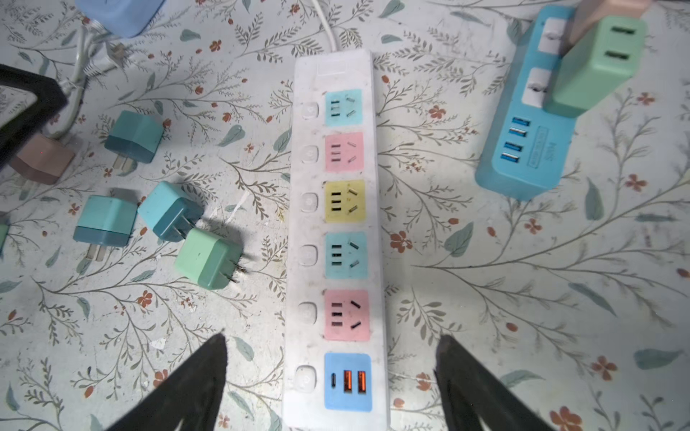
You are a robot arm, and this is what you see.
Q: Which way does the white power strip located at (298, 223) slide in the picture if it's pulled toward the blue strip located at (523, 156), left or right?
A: right
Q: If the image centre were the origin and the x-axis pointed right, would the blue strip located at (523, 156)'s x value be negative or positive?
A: positive
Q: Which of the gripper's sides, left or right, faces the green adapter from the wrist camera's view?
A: right
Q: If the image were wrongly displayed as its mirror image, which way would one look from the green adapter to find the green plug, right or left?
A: right
